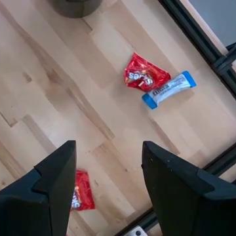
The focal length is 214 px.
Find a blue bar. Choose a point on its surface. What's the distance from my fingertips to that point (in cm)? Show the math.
Where the fingertips would meet: pixel (114, 153), depth ≈ 10.9 cm
Blue bar: pixel (168, 89), depth ≈ 37.0 cm
Forward = object depth − fingertip depth = 37.0 − 10.9 = 26.1 cm
Right of the fingertips ≈ 11.9 cm
Down from the fingertips ≈ -6.6 cm
Straight-line distance = √(forward² + right² + down²) = √(26.1² + 11.9² + (-6.6)²) = 29.4 cm
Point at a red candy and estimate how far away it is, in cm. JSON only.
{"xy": [144, 72], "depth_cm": 37.8}
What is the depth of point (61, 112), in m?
0.397
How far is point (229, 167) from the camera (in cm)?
37.2
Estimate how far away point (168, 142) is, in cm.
39.2
